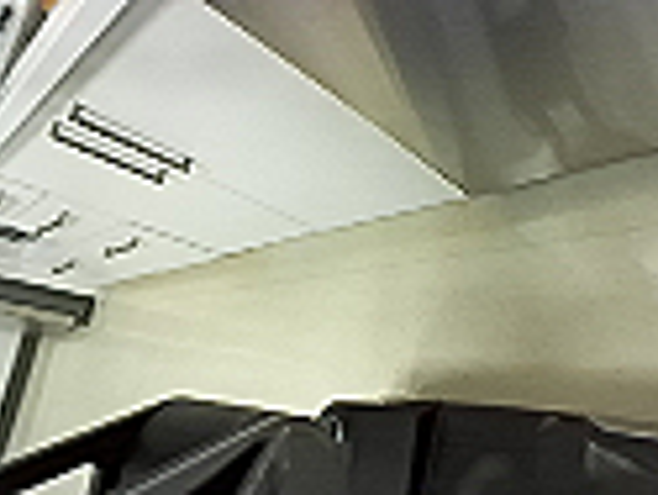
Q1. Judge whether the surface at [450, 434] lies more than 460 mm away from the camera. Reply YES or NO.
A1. YES

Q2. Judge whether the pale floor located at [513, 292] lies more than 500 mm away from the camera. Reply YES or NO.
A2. YES

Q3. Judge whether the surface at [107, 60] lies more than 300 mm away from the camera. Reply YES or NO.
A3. YES

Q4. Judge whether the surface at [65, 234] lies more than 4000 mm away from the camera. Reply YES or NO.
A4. NO

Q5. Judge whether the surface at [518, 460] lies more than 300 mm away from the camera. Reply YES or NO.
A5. YES

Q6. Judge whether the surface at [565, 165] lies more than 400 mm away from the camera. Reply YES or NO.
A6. YES

